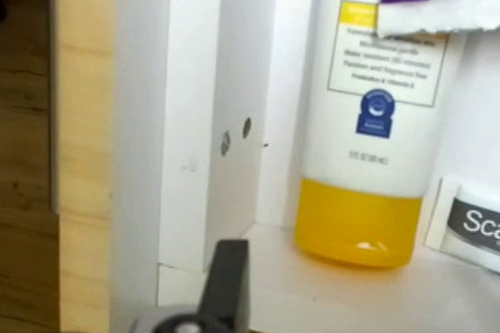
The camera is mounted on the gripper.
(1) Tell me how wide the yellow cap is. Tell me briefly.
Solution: Close to 2.6 centimeters.
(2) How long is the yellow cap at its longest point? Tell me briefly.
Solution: Roughly 4.3 centimeters.
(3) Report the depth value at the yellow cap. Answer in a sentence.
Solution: That's 24.3 centimeters.
